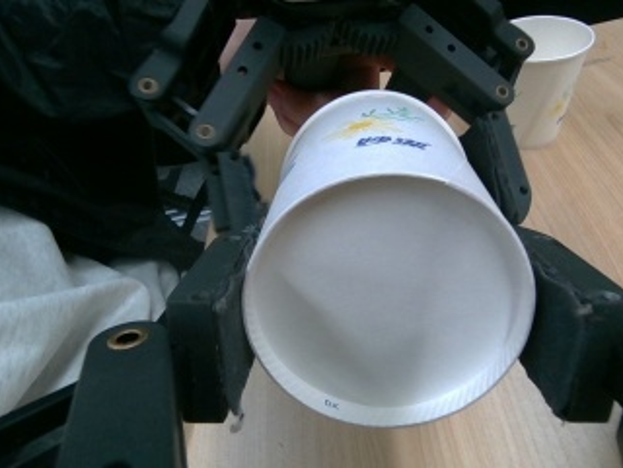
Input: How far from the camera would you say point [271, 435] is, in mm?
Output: 231 mm
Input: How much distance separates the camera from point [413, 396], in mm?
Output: 83 mm
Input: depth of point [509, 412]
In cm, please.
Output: 21 cm
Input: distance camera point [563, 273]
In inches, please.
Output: 3 in
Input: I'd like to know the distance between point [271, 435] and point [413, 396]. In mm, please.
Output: 172 mm
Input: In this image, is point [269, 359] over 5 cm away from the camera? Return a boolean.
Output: true
